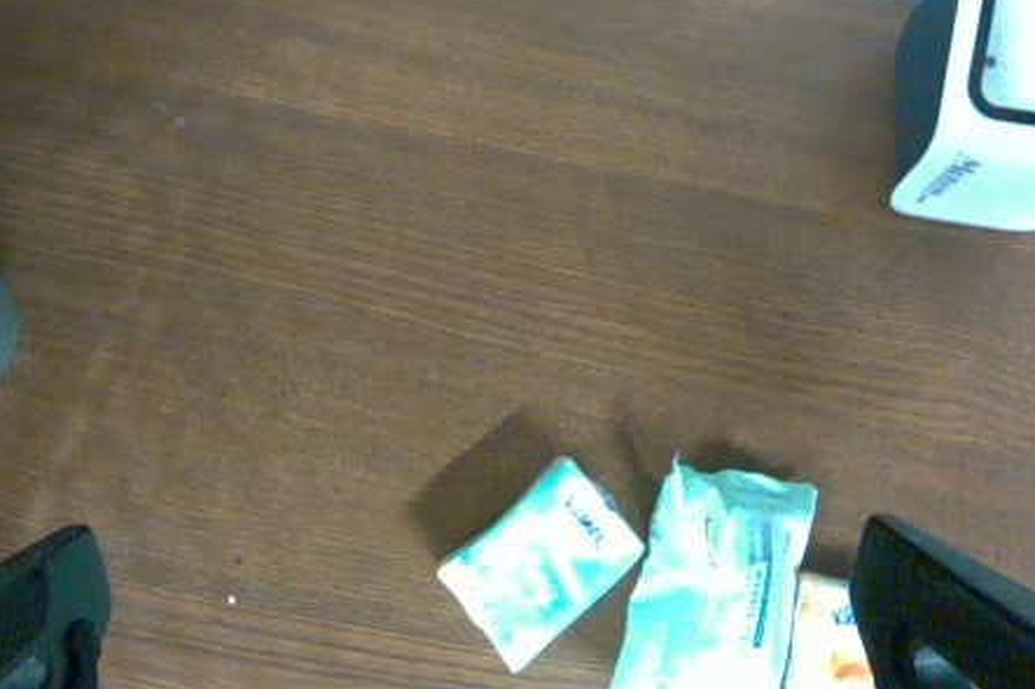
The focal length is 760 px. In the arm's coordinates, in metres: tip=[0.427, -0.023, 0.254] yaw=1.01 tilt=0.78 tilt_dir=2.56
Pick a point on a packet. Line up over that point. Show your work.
Packet: pixel (704, 655)
Spot straight below the gripper: (467, 555)
Error right in the picture: about 0.095 m
Error up in the picture: about -0.037 m
Picture right, in the arm's axes = (cos(yaw), sin(yaw)) = (cos(1.01), sin(1.01)) = (0.532, 0.847)
Picture up, in the arm's axes = (-sin(yaw), cos(yaw)) = (-0.847, 0.532)
Move = error right * picture right + error up * picture up = 0.095 * (0.532, 0.847) + (-0.037) * (-0.847, 0.532) = (0.082, 0.061) m
Goal = tip + move = (0.427, -0.023) + (0.082, 0.061) = (0.509, 0.038) m
Length of the move = sqrt(0.082^2 + 0.061^2) = 0.102 m
Lined up before the move (within 0.02 m)? 0.102 >= 0.02, so no
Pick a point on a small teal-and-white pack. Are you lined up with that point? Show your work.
Small teal-and-white pack: pixel (538, 566)
Spot straight below the gripper: (467, 555)
Error right in the picture: about 0.030 m
Error up in the picture: about -0.004 m
Picture right, in the arm's axes = (cos(yaw), sin(yaw)) = (cos(1.01), sin(1.01)) = (0.532, 0.847)
Picture up, in the arm's axes = (-sin(yaw), cos(yaw)) = (-0.847, 0.532)
Move = error right * picture right + error up * picture up = 0.030 * (0.532, 0.847) + (-0.004) * (-0.847, 0.532) = (0.019, 0.023) m
Goal = tip + move = (0.427, -0.023) + (0.019, 0.023) = (0.446, 0.000) m
Length of the move = sqrt(0.019^2 + 0.023^2) = 0.030 m
Lined up (within 0.02 m)? 0.030 >= 0.02, so no
